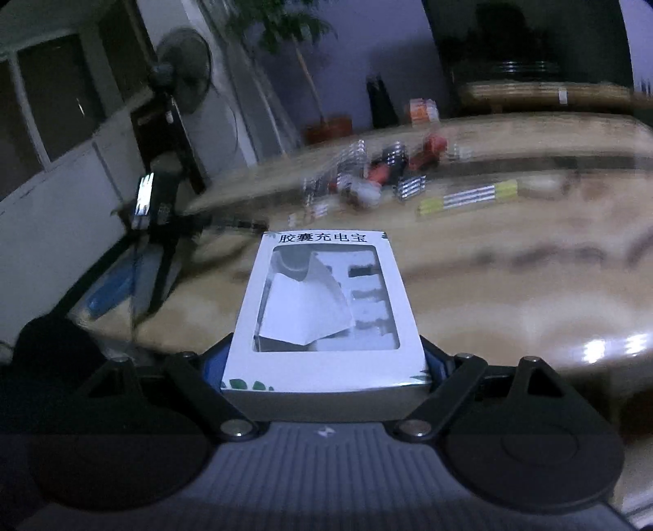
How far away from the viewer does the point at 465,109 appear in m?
1.194

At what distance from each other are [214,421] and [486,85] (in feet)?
4.797

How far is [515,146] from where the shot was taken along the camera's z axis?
446 mm

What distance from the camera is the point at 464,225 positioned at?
306mm

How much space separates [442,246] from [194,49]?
1368mm

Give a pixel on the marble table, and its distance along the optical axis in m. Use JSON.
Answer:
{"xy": [489, 286], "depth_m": 0.228}

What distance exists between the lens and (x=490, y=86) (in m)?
0.996

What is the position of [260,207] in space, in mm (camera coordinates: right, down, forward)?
(-125, -111, 556)

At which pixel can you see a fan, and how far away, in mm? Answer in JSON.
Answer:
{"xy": [183, 69], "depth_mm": 1050}

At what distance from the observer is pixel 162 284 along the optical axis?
37.2 centimetres

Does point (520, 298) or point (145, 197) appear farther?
point (145, 197)

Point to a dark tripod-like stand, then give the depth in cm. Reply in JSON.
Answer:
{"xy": [159, 229], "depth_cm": 33.5}

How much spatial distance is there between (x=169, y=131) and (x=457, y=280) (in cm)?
134.8

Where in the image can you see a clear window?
[326, 302]

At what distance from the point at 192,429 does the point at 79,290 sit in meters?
2.680

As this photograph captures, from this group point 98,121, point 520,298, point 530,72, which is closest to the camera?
point 520,298

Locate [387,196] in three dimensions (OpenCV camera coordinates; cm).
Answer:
(8.6, -10.0, 42.2)

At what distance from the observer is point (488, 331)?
0.639 feet

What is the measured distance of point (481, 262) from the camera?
0.827 feet

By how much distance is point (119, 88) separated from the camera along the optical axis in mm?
1945

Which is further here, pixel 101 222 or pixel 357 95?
pixel 101 222
